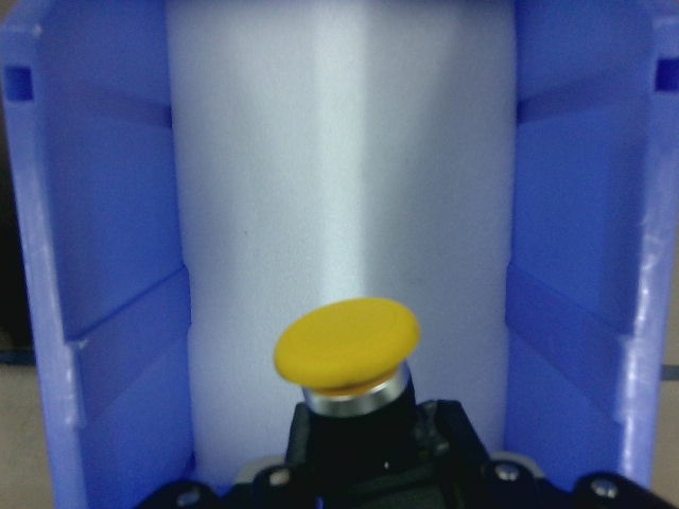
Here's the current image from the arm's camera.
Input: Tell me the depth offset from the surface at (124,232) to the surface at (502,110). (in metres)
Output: 0.051 metres
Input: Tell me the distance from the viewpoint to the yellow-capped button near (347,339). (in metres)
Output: 0.133 metres
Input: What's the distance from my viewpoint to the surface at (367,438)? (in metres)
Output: 0.129 metres
